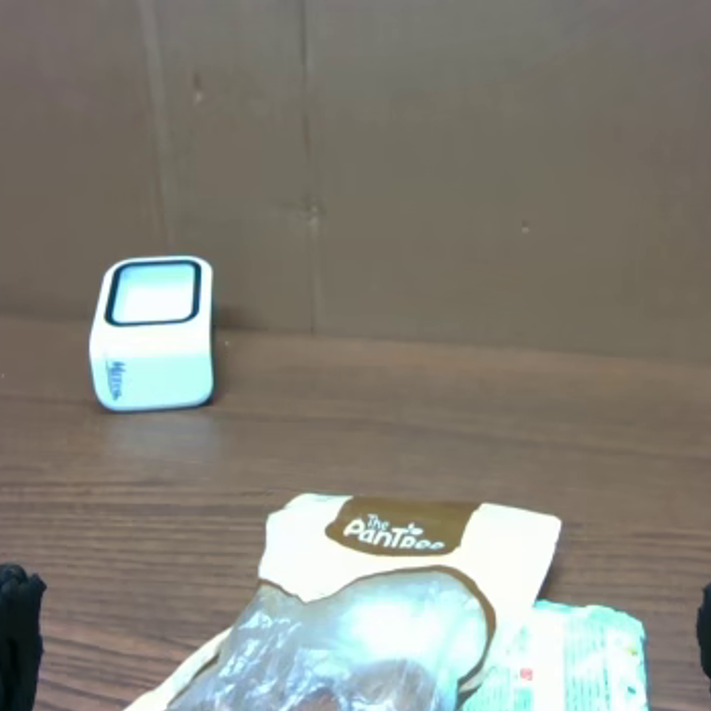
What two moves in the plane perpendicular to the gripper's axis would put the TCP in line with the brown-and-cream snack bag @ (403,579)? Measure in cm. right 1cm, down 14cm
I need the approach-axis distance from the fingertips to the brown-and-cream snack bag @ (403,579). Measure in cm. 16cm
